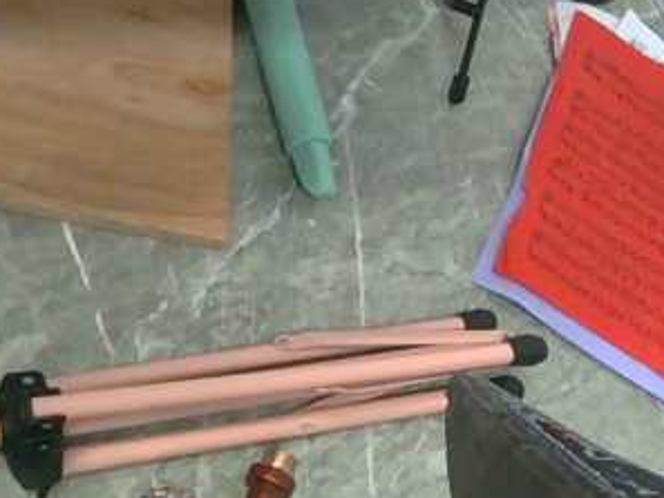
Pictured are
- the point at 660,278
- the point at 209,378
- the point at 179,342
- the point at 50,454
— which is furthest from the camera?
the point at 660,278

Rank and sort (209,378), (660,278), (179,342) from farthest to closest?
(660,278) → (179,342) → (209,378)

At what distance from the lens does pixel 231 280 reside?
1.966 feet

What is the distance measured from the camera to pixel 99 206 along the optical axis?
570mm

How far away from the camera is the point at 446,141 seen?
2.401 feet

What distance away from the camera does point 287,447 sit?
1.851ft

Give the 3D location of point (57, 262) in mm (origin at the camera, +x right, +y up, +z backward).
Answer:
(-163, -8, -554)

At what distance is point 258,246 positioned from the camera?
620 millimetres

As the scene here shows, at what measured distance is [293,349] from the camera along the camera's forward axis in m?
0.574

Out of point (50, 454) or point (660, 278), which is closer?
point (50, 454)

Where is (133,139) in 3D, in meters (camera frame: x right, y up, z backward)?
(-0.127, 0.069, -0.601)

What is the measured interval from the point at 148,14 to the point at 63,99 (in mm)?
99

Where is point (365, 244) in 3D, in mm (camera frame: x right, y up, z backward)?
(20, 3, -656)

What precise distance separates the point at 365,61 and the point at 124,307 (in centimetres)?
28.9

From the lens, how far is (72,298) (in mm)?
548

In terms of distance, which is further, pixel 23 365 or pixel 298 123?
pixel 298 123

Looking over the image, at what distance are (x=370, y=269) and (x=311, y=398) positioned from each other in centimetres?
11.0

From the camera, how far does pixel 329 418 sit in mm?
570

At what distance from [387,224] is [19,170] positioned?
0.828ft

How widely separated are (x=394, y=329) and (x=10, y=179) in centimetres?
25.3

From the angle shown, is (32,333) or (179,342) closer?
(32,333)

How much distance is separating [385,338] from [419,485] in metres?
0.091

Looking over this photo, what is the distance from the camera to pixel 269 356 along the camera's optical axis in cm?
56.7
